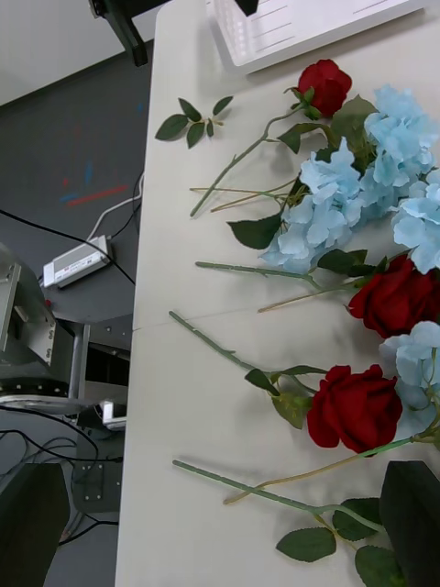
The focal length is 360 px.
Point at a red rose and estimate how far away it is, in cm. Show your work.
Location: (361, 413)
Opposite edges: (310, 410), (401, 408)
Size in the image = sqrt((401 - 310)^2 + (410 - 408)^2) = 91 px
Actual size: about 8.7 cm
Distance from the camera = focal length * actual size / size in the image = 360 * 8.7 / 91 = 34.4 cm
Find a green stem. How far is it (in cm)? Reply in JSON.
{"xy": [315, 510], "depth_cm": 34.1}
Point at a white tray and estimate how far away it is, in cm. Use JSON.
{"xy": [275, 31], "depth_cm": 68.7}
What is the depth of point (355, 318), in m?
0.422
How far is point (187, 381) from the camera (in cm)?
46.6
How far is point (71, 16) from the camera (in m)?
2.080
